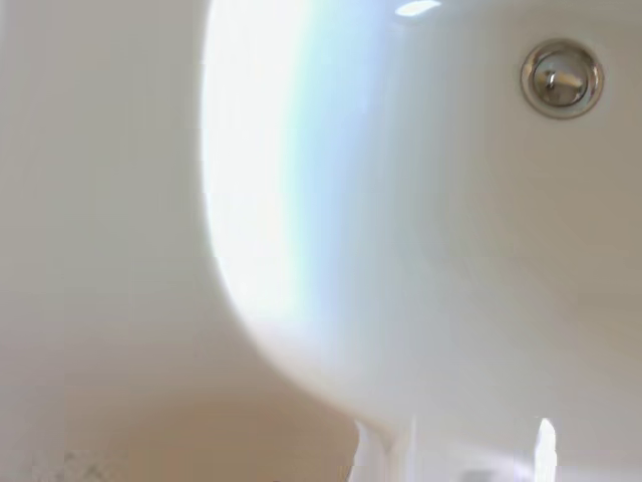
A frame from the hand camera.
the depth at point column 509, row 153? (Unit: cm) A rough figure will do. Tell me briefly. I'd estimate 38 cm.
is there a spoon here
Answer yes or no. No.
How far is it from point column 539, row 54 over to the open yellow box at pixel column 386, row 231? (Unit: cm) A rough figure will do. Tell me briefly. There isn't an open yellow box in this view.
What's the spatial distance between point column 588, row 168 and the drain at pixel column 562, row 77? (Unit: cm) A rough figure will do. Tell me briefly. It's about 6 cm.
